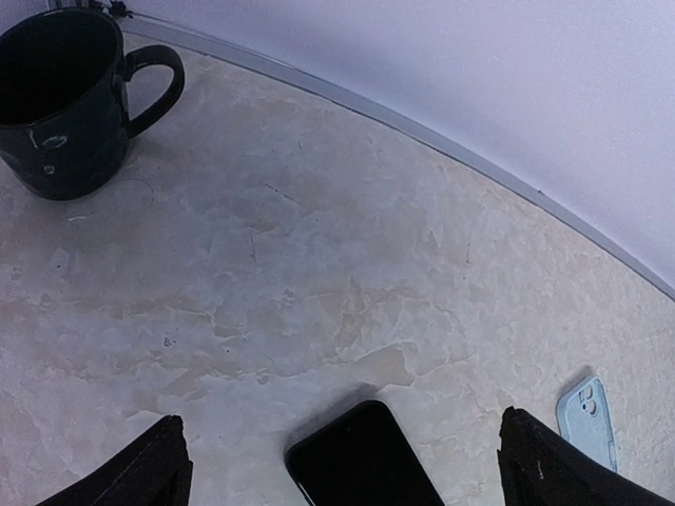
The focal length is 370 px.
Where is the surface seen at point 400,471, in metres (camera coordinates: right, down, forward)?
(0.038, 0.135, 0.202)

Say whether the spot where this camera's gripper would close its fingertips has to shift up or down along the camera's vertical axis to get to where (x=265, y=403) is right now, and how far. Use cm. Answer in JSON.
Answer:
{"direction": "down", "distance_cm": 3.5}

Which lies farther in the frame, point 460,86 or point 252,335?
point 460,86

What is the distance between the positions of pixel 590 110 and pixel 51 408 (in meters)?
0.45

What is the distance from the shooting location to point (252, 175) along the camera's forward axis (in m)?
0.24

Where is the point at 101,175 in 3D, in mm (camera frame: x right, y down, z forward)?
(-142, -47, 190)

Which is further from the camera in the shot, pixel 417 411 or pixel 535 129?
pixel 535 129

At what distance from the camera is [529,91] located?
0.858 feet

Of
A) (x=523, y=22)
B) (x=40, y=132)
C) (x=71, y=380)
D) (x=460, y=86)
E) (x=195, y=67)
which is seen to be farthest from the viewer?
(x=460, y=86)

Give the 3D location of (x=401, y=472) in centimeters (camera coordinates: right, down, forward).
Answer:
(3.9, 13.6, 20.2)

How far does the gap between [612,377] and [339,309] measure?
329mm

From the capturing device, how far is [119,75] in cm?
14.6

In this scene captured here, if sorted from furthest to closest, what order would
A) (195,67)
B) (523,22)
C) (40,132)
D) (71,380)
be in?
(195,67), (523,22), (71,380), (40,132)

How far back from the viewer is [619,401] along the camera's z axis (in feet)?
1.03

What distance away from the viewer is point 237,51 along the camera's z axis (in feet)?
0.90

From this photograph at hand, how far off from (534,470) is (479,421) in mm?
193

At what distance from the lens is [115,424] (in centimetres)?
16.3

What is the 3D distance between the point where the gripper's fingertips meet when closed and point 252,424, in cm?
11.8

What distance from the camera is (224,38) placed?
0.28 meters

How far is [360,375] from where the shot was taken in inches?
8.82

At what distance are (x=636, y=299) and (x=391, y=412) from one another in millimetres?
406

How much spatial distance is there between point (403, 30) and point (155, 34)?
207 mm

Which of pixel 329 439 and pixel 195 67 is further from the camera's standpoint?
pixel 195 67

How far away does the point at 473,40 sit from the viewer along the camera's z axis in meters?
0.24

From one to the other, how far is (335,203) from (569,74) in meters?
0.22

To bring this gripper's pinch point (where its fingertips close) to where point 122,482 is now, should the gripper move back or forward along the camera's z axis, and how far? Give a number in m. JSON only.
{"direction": "back", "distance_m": 0.034}

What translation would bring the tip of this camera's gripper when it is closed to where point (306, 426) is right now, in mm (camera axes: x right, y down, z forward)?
(-20, 50, 107)
